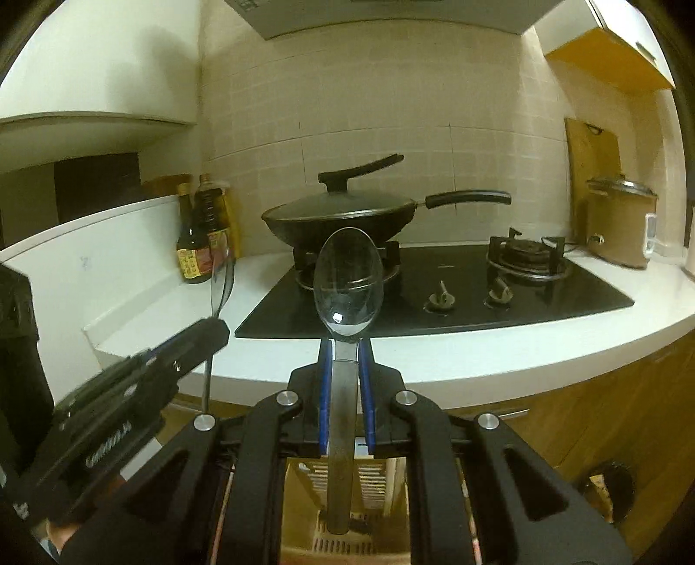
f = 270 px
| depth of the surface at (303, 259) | 58.3 cm |
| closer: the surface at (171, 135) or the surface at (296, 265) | The surface at (296, 265) |
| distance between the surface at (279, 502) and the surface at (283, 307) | 41.7 cm |
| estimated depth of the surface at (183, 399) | 35.3 cm |
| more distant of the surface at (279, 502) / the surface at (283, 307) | The surface at (283, 307) |
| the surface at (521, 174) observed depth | 67.2 cm |
